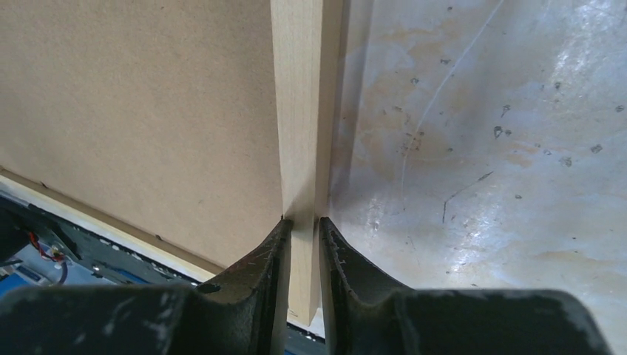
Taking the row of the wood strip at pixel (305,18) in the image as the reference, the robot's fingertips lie below it.
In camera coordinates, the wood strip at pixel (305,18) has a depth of 90 mm.
